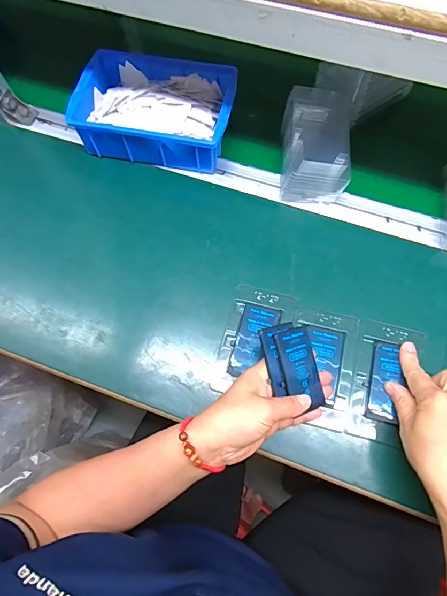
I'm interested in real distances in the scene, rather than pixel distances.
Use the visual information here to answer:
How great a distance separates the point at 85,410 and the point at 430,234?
96.6 centimetres

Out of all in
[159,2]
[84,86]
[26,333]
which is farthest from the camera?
[84,86]

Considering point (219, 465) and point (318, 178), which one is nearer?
point (219, 465)

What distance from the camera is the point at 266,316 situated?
0.44m

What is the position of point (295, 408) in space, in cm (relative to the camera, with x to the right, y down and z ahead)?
(6.8, 10.5, 36.2)

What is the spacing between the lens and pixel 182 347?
0.44m

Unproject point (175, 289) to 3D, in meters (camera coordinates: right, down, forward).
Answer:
(-0.060, -0.011, 0.471)

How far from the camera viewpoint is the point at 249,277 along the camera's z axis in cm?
46.3

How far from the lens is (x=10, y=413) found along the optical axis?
2.367 feet

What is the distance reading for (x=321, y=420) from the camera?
41.1 cm

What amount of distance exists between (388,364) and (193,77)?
1.482ft

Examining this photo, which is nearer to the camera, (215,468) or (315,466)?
(215,468)

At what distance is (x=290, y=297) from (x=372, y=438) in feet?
0.57

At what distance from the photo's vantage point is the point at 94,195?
0.52 m

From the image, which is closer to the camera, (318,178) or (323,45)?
(323,45)

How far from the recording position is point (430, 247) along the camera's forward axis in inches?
18.99

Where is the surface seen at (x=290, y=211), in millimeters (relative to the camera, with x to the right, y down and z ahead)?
(88, -114, 501)

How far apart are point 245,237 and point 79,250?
0.703ft

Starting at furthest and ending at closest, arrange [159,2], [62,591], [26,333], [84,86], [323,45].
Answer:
[84,86], [26,333], [159,2], [323,45], [62,591]

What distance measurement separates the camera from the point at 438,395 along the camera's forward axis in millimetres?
349

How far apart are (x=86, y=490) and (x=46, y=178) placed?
1.322ft

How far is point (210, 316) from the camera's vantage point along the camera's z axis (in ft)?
1.48

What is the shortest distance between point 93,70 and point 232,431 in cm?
49.0
